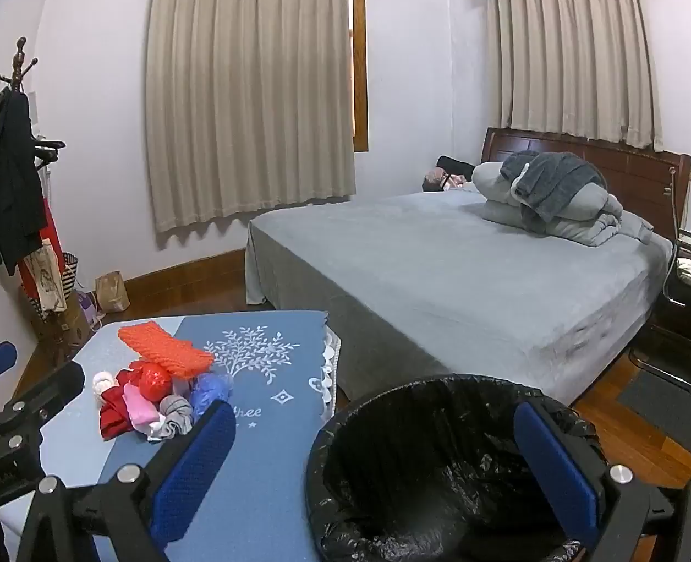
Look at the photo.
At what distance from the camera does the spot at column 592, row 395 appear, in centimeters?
roughly 96.4 centimeters
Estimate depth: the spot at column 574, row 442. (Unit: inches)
roughly 2.9 inches
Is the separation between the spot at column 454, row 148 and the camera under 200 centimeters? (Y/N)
N
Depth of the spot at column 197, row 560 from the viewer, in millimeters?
roughly 228 millimeters
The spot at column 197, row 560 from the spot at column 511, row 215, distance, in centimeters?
roughly 174.1 centimeters
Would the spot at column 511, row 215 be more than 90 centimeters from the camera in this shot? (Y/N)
Y
